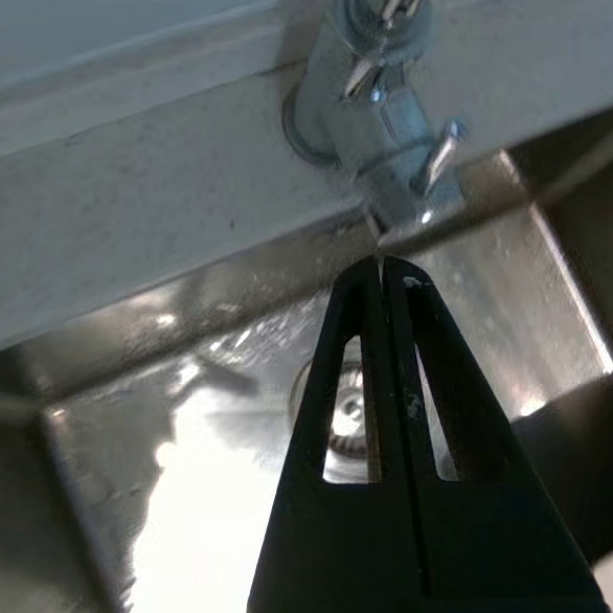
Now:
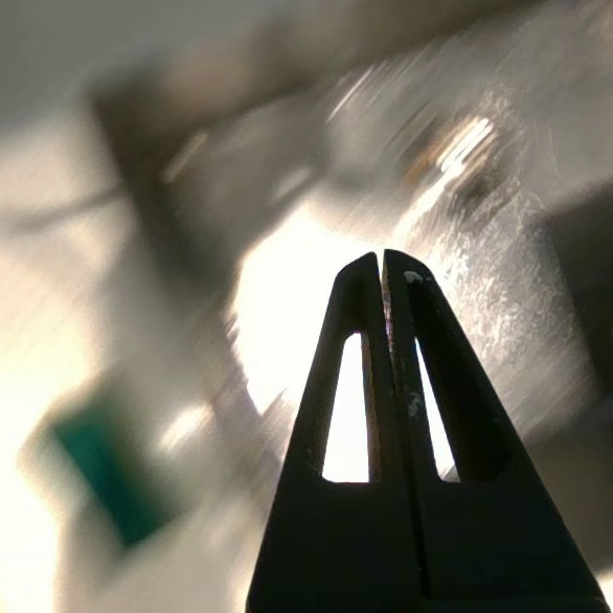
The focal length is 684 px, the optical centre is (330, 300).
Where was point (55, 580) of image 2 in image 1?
out of view
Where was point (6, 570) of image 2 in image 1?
out of view
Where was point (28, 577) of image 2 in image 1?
out of view
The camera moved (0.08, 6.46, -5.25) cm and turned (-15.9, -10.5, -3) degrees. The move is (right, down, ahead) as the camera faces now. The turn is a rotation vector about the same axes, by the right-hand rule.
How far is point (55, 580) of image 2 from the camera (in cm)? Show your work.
Same point in image 1: out of view, so can't triangulate
Depth by eye ≈ 41.9 cm
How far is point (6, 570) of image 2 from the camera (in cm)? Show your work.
Same point in image 1: out of view, so can't triangulate
Depth by eye ≈ 42.1 cm
